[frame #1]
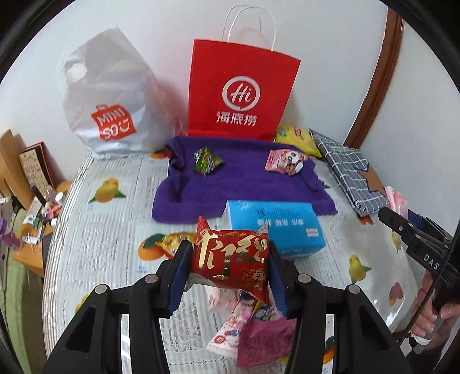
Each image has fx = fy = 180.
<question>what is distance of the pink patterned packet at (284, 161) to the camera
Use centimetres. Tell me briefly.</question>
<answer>Depth: 39.3 centimetres.</answer>
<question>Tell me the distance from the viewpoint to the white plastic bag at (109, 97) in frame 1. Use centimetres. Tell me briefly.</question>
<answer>Maybe 23.2 centimetres.</answer>
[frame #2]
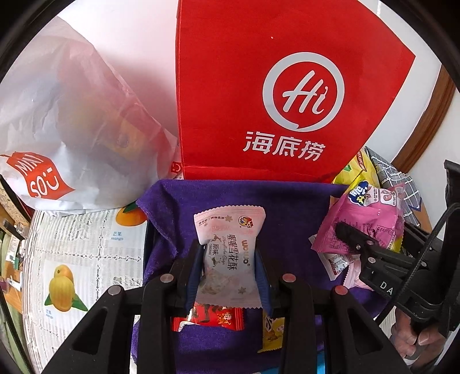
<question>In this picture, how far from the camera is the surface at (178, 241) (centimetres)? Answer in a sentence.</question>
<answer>Its depth is about 18.9 centimetres.</answer>
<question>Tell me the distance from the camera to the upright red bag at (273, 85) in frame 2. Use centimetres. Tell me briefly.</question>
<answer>Looks like 12.1 centimetres.</answer>
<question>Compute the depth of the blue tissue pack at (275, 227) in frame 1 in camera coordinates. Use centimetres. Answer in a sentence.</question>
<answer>It's 24.5 centimetres away.</answer>
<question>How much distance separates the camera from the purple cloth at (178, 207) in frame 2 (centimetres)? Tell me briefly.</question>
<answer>Depth: 20.9 centimetres.</answer>
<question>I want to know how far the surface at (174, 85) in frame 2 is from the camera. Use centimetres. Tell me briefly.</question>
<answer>20.2 centimetres from the camera.</answer>
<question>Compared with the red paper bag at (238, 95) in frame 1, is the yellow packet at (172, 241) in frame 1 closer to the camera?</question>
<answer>yes</answer>
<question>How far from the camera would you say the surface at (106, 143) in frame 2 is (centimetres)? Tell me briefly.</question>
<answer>Roughly 12.5 centimetres.</answer>
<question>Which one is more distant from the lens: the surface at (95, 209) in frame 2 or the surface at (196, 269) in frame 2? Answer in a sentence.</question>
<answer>The surface at (95, 209) in frame 2 is the more distant one.</answer>
